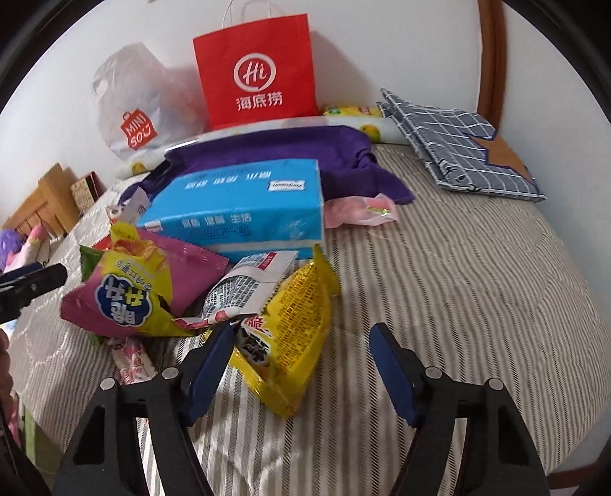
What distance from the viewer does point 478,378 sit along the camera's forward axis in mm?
108

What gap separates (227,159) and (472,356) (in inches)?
16.82

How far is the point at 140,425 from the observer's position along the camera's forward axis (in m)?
0.10

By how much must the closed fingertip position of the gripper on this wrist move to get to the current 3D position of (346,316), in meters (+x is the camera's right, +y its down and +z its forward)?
(0.029, -0.002, 0.024)

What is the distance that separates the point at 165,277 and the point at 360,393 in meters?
0.14

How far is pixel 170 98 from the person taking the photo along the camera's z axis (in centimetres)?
33.8

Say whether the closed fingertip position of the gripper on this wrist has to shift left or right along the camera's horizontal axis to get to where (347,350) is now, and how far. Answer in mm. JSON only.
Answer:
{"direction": "right", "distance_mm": 27}

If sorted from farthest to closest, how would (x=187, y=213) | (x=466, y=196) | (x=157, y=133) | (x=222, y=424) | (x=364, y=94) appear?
(x=364, y=94), (x=157, y=133), (x=466, y=196), (x=187, y=213), (x=222, y=424)

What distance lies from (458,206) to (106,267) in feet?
1.12

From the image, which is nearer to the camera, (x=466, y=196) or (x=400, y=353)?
(x=400, y=353)

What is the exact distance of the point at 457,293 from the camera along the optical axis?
0.15 meters

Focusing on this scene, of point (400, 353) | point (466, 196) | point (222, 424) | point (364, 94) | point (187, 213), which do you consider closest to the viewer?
point (400, 353)

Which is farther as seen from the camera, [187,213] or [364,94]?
[364,94]

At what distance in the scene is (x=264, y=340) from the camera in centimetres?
10.6

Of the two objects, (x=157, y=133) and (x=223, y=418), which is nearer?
(x=223, y=418)

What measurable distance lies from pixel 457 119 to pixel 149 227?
23.08 inches

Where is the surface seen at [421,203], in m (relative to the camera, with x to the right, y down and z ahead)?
(0.139, -0.071, 0.239)

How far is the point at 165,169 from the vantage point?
1.125 feet

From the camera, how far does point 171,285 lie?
0.449ft

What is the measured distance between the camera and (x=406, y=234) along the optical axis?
203mm

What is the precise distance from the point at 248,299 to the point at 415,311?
11.3cm

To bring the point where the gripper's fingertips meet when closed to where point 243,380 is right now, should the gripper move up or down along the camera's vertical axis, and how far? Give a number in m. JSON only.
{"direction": "down", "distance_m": 0.034}

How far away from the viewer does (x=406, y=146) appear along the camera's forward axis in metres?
0.38

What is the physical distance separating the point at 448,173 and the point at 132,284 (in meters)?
0.34

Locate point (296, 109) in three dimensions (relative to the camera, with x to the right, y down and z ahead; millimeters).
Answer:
(-10, -305, 386)

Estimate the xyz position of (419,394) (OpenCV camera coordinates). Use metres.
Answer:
(0.039, 0.043, 0.062)

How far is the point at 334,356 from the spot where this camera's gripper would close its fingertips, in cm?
2.8
